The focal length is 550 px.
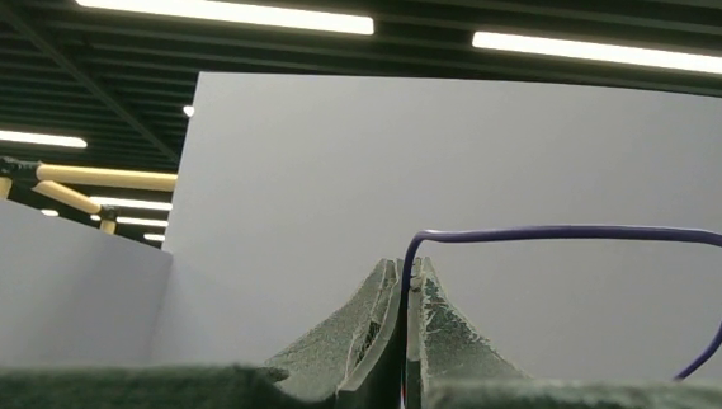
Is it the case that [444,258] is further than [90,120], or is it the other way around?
[90,120]

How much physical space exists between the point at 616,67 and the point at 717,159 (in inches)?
71.29

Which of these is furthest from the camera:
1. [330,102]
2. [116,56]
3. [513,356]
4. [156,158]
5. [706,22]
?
[156,158]

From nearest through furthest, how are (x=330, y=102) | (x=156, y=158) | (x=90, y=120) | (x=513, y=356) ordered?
(x=513, y=356) → (x=330, y=102) → (x=90, y=120) → (x=156, y=158)

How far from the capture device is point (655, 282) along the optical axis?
0.661 metres

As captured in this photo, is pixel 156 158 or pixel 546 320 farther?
pixel 156 158

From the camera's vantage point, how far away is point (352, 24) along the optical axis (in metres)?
2.266

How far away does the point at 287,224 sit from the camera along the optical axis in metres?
0.763

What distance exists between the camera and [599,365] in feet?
2.131

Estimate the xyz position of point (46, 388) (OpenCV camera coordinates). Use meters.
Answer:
(-0.019, 0.011, 0.036)

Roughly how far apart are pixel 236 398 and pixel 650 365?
0.733m

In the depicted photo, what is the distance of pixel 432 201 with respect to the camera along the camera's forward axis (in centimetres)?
73.2

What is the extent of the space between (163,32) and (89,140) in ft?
4.766

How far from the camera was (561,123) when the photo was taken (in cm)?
72.6

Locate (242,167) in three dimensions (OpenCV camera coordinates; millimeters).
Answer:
(-163, -54, 798)

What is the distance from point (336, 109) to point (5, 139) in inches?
144.15

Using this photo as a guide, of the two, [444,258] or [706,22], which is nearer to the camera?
[444,258]

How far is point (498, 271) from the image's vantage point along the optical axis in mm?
693

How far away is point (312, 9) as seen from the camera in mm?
2235

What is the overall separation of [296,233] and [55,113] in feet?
10.791

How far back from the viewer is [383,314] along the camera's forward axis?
10.2 centimetres

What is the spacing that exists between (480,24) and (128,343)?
1.897m

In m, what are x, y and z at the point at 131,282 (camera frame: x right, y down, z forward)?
(-0.280, 0.095, 0.724)
